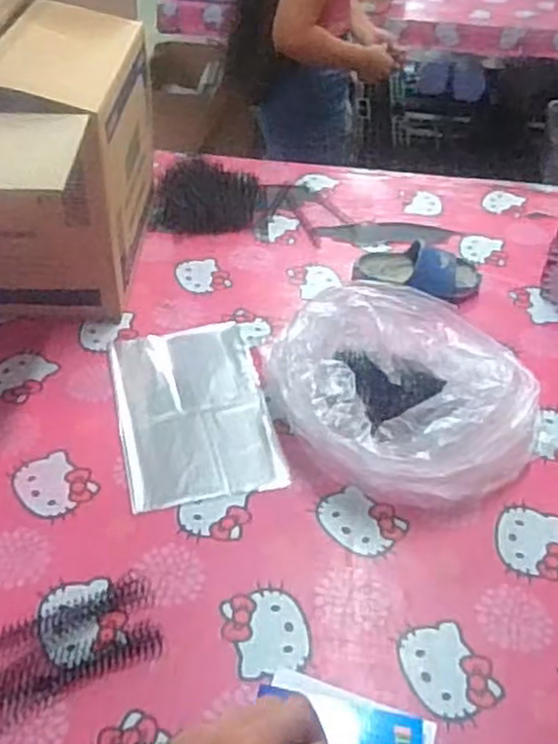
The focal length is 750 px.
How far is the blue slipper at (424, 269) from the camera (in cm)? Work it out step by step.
Opposite edges: (359, 257), (480, 287)
True span across the line of sight ≈ 17.6 cm
Span in pixels = √((480 - 359)² + (287 - 257)²) = 125 px
Depth = focal length × true span / span in pixels = 750 × 17.6 / 125 = 105.6 cm
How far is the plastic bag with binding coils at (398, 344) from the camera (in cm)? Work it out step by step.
Opposite edges: (267, 393), (540, 393)
True span across the line of sight ≈ 30.8 cm
Span in pixels = 540 - 267 = 273 px
Depth = focal length × true span / span in pixels = 750 × 30.8 / 273 = 84.6 cm
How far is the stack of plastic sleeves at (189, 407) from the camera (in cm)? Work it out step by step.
Opposite edges: (185, 330), (212, 501)
True span across the line of sight ≈ 20.1 cm
Span in pixels = √((212 - 185)² + (501 - 330)²) = 173 px
Depth = focal length × true span / span in pixels = 750 × 20.1 / 173 = 87.1 cm
